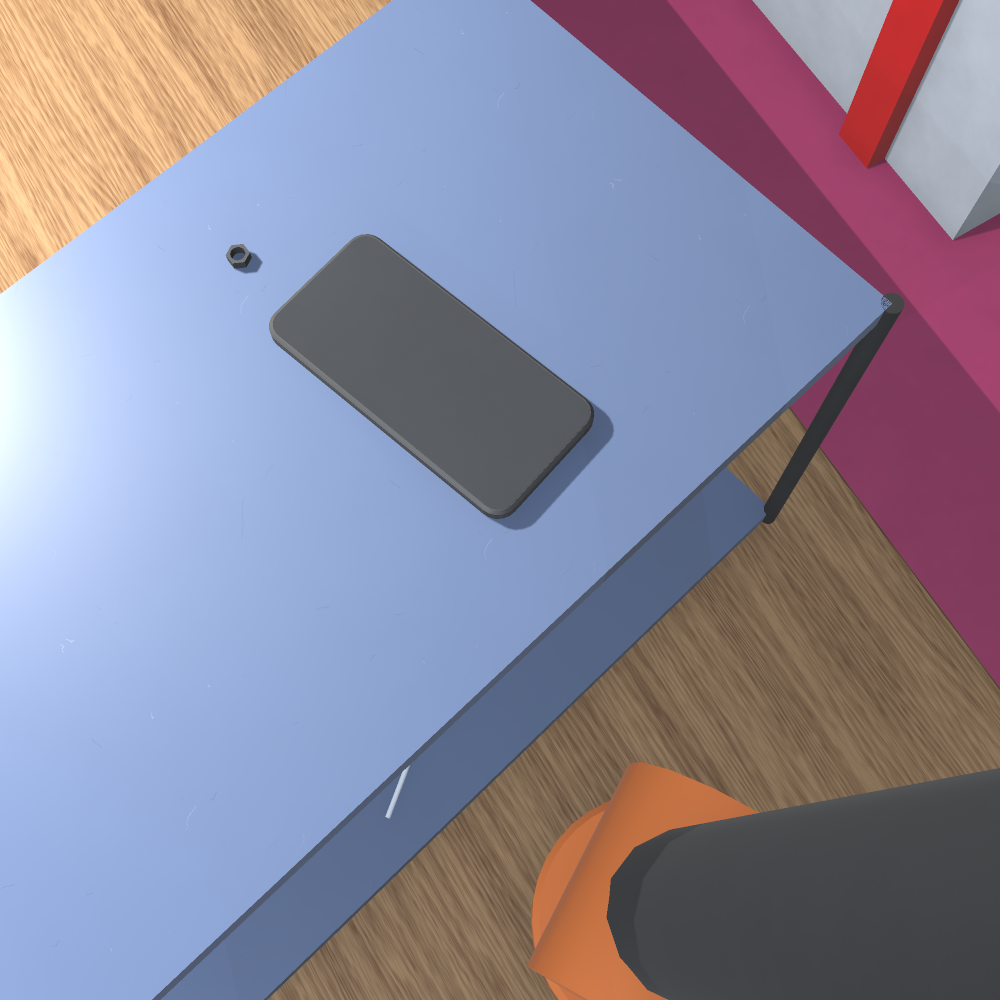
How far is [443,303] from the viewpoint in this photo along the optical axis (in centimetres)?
57.6

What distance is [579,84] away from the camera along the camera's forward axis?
62.7cm

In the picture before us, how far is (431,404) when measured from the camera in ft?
1.834

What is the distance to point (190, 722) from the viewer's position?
520 millimetres

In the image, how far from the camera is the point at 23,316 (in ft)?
1.914

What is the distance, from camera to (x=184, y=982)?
74.7cm

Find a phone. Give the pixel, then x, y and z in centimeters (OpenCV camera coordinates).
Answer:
[432, 375], at (-3.0, -5.5, 56.4)

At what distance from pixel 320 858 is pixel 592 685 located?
0.653 ft

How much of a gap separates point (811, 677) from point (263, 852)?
43.4 cm

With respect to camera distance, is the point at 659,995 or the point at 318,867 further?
the point at 318,867

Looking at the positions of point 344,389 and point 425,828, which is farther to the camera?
point 425,828

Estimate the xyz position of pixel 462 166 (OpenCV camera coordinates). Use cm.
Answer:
(-1.8, -15.8, 61.0)

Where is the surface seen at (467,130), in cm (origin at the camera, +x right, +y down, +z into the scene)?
(-1.6, -17.8, 61.7)

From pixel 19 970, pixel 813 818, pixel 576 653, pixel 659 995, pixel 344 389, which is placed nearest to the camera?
pixel 813 818

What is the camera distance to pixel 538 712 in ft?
2.626

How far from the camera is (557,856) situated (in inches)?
29.56

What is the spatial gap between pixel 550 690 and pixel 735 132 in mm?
1215

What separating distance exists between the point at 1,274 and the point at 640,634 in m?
0.523
